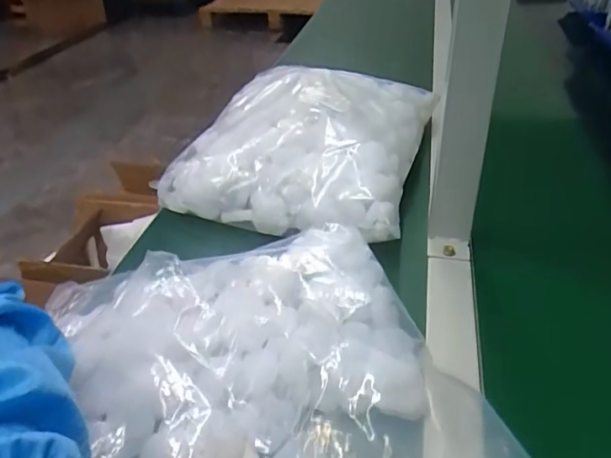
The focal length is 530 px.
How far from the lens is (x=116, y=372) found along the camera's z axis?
0.380 metres

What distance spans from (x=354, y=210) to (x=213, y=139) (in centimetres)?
22.0

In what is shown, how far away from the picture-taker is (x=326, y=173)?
1.708ft

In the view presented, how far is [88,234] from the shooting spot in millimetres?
1022

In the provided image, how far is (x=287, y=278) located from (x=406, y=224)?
0.207m

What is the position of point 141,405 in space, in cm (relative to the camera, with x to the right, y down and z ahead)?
(-11.2, 12.0, 36.1)

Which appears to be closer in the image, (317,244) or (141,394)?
(141,394)

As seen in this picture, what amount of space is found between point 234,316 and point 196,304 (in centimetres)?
2.8

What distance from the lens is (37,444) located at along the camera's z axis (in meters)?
0.248

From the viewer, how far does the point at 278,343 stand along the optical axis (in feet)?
1.241

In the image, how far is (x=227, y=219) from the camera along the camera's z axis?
55.2cm

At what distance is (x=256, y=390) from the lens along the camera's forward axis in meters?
0.364

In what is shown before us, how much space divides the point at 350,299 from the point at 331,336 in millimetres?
35

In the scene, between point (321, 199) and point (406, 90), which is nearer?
point (321, 199)

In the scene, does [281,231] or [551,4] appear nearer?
[281,231]

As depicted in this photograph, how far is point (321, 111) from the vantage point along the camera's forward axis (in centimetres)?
56.9

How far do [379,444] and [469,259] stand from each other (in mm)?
218

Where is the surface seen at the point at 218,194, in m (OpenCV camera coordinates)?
(-0.090, -0.036, 0.546)

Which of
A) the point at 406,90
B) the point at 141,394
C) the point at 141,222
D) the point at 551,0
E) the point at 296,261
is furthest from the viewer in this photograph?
the point at 551,0

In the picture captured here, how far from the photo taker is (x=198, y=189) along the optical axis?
550 millimetres

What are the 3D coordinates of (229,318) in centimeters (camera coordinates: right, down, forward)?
(-5.5, 6.4, 38.0)

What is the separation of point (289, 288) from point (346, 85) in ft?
1.026

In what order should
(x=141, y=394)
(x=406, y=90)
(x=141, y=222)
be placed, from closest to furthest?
(x=141, y=394), (x=406, y=90), (x=141, y=222)
